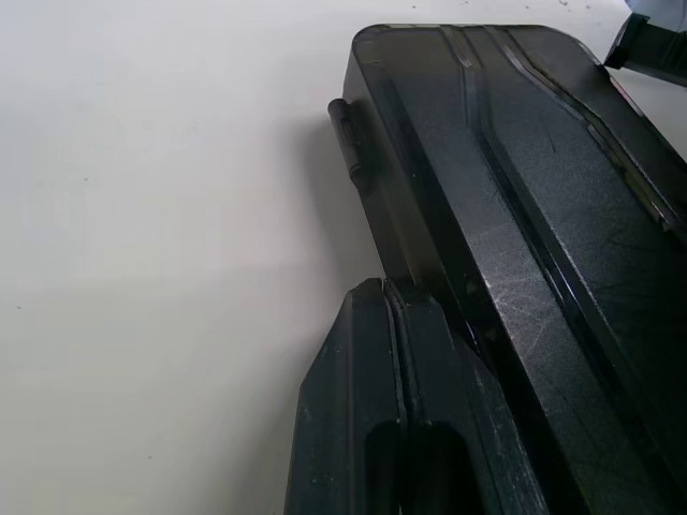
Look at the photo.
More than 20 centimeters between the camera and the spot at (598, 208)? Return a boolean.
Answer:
false
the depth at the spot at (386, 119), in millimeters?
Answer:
About 105 millimeters from the camera.
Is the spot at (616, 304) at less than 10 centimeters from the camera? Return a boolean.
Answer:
true
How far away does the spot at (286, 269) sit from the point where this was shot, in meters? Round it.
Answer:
Maybe 0.11 meters.
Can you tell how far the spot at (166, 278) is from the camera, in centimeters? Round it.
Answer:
It's roughly 10 centimeters from the lens.
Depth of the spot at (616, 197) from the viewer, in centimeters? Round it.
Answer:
10 centimeters, roughly.
